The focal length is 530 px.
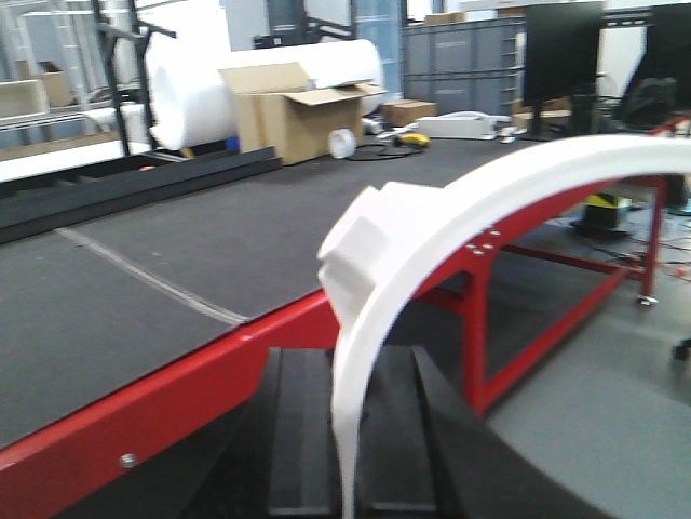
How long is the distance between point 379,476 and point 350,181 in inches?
61.47

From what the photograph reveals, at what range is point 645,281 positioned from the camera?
2334 millimetres

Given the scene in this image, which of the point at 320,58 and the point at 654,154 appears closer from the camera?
the point at 654,154

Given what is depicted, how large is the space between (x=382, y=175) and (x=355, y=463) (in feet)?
5.199

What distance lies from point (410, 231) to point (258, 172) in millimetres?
1761

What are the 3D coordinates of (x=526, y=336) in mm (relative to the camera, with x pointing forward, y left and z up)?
(1975, -660, -344)

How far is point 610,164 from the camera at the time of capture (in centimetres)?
9.6

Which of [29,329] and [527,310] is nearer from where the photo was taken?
[29,329]

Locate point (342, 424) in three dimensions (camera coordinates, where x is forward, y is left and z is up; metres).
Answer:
(0.094, 0.001, -0.032)

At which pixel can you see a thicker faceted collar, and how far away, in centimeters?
(373,243), 10.2 centimeters

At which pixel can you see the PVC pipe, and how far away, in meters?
[518, 189], 0.093 meters

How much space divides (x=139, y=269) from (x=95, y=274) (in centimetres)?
8.9

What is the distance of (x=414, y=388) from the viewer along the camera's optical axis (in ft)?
0.331

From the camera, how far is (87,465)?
64.7 centimetres

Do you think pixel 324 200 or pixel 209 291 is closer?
pixel 209 291

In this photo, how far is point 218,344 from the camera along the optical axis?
797mm

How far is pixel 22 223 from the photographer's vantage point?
135.2 cm

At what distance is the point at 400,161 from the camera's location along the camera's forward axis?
1822mm

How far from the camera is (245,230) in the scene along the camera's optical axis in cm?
127.1
